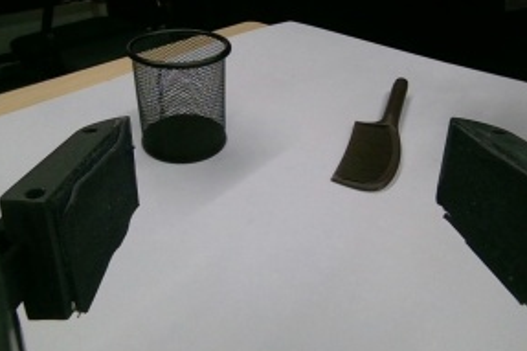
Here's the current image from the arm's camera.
object length the cup located at (182, 90)	12.7 centimeters
est. distance the handle located at (393, 109) to the cup located at (182, 90)	24.0 centimeters
the cup located at (182, 90) real width	7.6 centimeters
depth of the cup located at (182, 90)	33.1 centimeters
